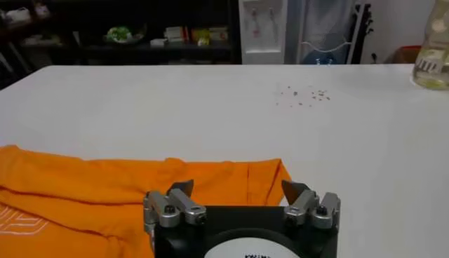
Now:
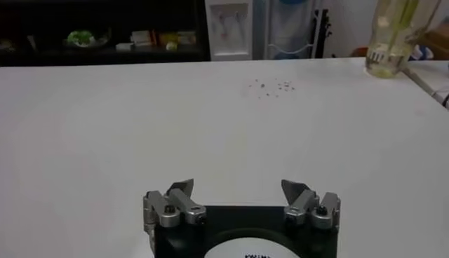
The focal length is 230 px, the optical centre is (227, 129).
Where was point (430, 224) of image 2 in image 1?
out of view
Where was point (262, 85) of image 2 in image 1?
[295, 93]
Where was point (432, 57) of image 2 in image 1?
out of view
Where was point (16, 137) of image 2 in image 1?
[60, 135]
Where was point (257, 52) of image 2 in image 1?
[289, 49]
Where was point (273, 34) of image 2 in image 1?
[308, 30]
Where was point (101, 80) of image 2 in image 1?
[136, 80]
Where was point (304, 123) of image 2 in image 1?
[339, 138]
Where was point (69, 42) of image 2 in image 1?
[108, 38]
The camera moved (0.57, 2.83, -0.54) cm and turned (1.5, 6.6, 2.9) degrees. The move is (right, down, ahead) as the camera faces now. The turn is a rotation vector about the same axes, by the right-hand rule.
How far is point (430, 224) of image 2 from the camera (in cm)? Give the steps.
Match in image 1: out of view, so can't triangulate
Depth ≈ 26.2 cm
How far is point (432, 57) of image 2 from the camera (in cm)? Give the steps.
Match in image 1: out of view, so can't triangulate
Depth ≈ 150.9 cm
